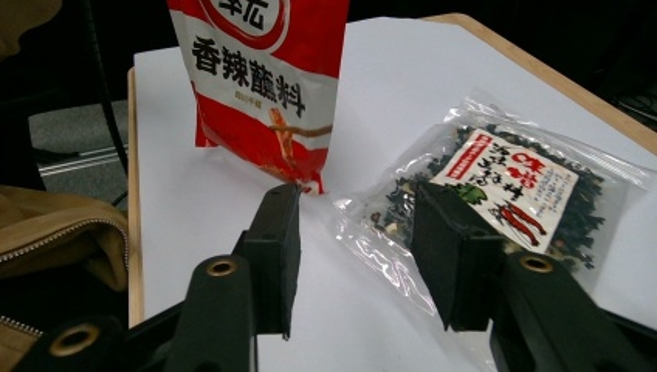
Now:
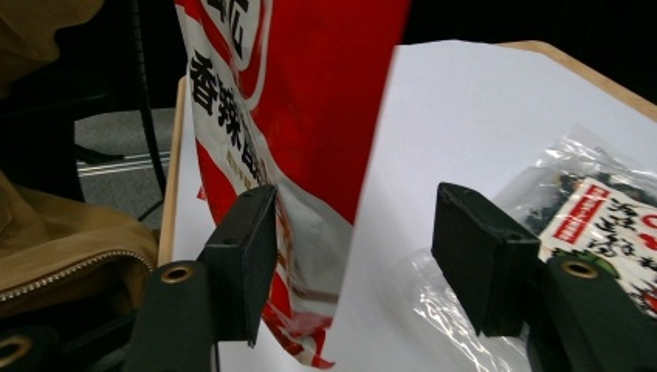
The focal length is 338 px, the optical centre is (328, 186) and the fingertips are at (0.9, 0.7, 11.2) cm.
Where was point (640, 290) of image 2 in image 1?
[500, 206]
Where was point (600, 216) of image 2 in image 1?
[482, 157]
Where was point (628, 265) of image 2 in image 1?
[494, 190]
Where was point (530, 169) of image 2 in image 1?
[436, 126]
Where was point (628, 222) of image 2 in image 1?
[501, 159]
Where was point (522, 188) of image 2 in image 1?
[428, 141]
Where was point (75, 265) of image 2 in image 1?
[60, 231]
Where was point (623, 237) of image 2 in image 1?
[495, 171]
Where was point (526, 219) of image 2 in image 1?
[427, 165]
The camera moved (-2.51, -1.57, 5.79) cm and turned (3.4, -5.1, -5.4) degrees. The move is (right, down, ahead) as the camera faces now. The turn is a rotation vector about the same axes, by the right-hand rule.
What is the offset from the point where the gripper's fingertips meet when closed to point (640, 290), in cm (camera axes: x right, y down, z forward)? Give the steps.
In image 1: (500, 206)
Lens distortion: small
With the camera's turn undone = (500, 206) rotated by (-3.4, 5.1, 5.4) degrees = (537, 246)
Shift in x = 537 - 640 = -103 px
Pixels from centre = 537 - 328 = 209 px
Depth = (focal length * move right - pixels from centre * move ahead) / shift = (338 * (-2.51) - 209 * 5.79) / (-103) = (-848.38 - 1210.11) / (-103) = -2058.49 / (-103) = 20.0 cm
Right of the camera = (x - centre x) * depth / focal length = (640 - 328) * 20.0 / 338 = 18.5 cm
Down from the camera = (y - centre y) * depth / focal length = (290 - 186) * 20.0 / 338 = 6.2 cm
Offset = (right, down, depth) - fingertips = (18.5, 6.2, 20.0) - (0.9, 0.7, 11.2) = (17.6, 5.5, 8.8) cm
Between the fingers? no
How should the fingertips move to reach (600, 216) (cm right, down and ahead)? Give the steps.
In image 1: (482, 157)
Lens distortion: small
With the camera's turn undone = (482, 157) rotated by (-3.4, 5.1, 5.4) degrees = (521, 193)
Shift in x = 521 - 600 = -79 px
Pixels from centre = 521 - 328 = 193 px
Depth = (focal length * move right - pixels from centre * move ahead) / shift = (338 * (-2.51) - 193 * 5.79) / (-79) = (-848.38 - 1117.47) / (-79) = -1965.85 / (-79) = 24.9 cm
Right of the camera ≈ 20.3 cm
Down from the camera ≈ 2.2 cm
Offset = (right, down, depth) - fingertips = (20.3, 2.2, 24.9) - (0.9, 0.7, 11.2) = (19.4, 1.5, 13.7) cm
Between the fingers? no
